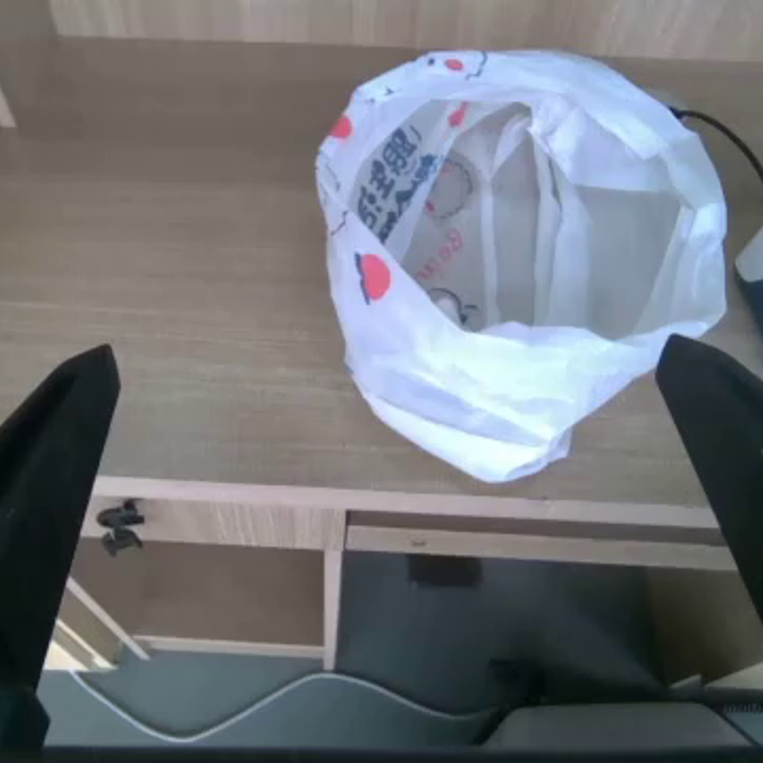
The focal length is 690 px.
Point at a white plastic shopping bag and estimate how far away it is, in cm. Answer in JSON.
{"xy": [522, 234], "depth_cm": 51.9}
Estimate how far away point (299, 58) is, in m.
0.642
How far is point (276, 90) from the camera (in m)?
0.616
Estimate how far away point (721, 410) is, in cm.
10.7
